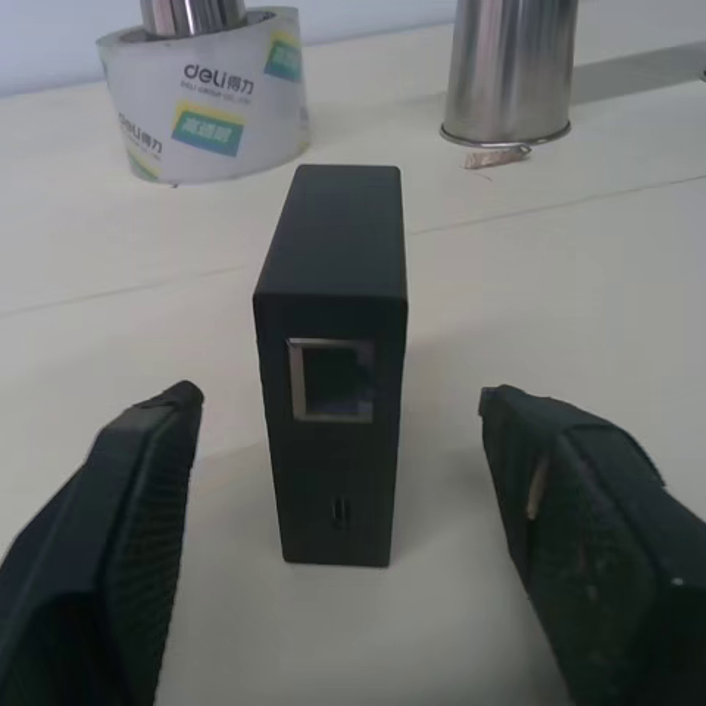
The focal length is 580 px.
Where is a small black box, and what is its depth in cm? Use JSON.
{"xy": [331, 297], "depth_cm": 7.9}
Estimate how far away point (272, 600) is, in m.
0.098
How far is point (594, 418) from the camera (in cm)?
8.0
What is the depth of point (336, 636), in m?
0.093
